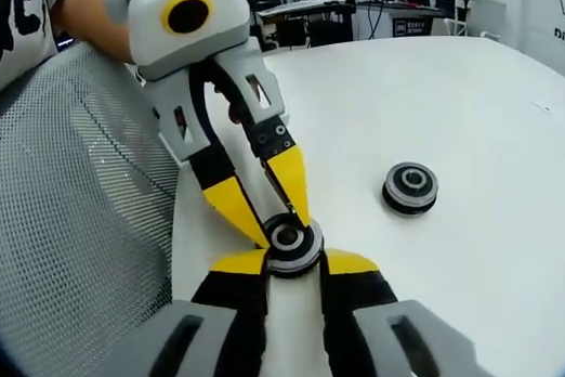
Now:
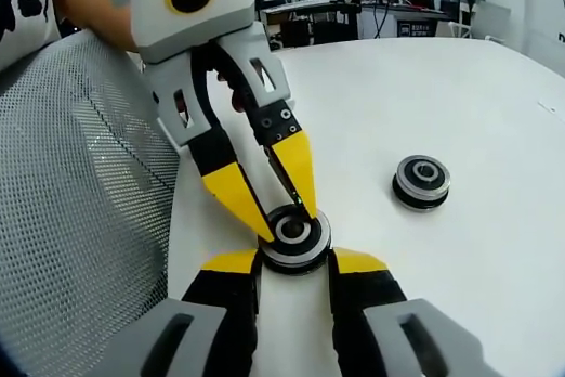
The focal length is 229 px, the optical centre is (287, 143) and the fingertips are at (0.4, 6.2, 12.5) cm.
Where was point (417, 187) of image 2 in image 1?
[405, 195]
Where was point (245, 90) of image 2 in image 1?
[241, 105]
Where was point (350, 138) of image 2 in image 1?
[342, 144]
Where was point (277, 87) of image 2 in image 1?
[272, 103]
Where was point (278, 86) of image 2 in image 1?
[273, 101]
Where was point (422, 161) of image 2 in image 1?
[411, 169]
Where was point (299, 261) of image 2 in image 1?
[294, 266]
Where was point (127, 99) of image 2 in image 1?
[124, 107]
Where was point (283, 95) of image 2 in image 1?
[277, 111]
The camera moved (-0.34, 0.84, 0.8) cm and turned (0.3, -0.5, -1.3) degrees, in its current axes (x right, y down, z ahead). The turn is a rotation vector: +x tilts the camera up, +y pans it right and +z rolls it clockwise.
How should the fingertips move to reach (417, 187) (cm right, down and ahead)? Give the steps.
In image 1: (405, 195)
Lens distortion: too large to triangulate
Depth ≈ 13.1 cm
Right of the camera ≈ 8.5 cm
Down from the camera ≈ 2.9 cm
Offset = (right, down, depth) - fingertips = (8.5, 2.9, 13.1) - (0.4, 6.2, 12.5) = (8.1, -3.3, 0.6) cm
If I closed now, would that point be between the fingertips? no
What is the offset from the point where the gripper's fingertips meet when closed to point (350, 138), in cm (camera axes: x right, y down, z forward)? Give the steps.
In image 1: (342, 144)
Lens distortion: small
Without the rotation = (342, 144) rotated by (-0.3, 0.5, 1.3) degrees = (344, 146)
Shift in y = 146 - 138 = 8 px, too small to triangulate
Depth ≈ 21.4 cm
Right of the camera = (x - centre x) * depth / focal length = (350 - 287) * 21.4 / 229 = 5.9 cm
Down from the camera = (y - centre y) * depth / focal length = (138 - 143) * 21.4 / 229 = -0.5 cm
Offset = (right, down, depth) - fingertips = (5.9, -0.5, 21.4) - (0.4, 6.2, 12.5) = (5.5, -6.7, 8.9) cm
If I closed now, would that point be between the fingertips? no
